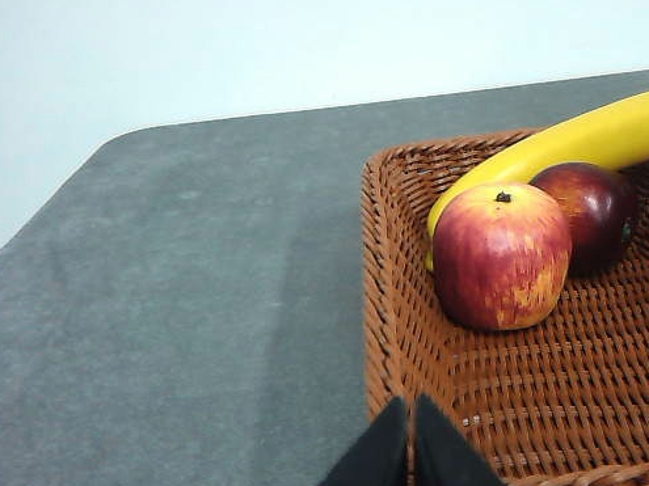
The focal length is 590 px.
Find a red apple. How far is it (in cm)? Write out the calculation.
Position in the image: (501, 237)
Endpoints: (502, 184), (502, 329)
Span in pixels = 329 - 184 = 145 px
True span ≈ 7.3 cm
Distance from the camera = focal length * true span / span in pixels = 590 * 7.3 / 145 = 29.7 cm
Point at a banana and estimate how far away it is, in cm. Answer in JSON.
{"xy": [644, 126], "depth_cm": 33.8}
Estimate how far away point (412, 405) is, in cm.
21.2
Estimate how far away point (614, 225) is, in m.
0.322
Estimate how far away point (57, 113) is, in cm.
65.6
